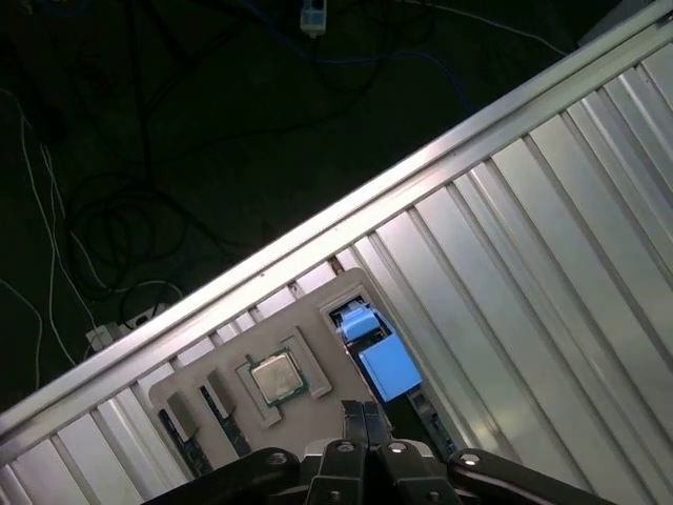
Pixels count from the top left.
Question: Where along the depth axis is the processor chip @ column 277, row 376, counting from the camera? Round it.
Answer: 33 cm

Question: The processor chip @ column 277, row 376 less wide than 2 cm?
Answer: no

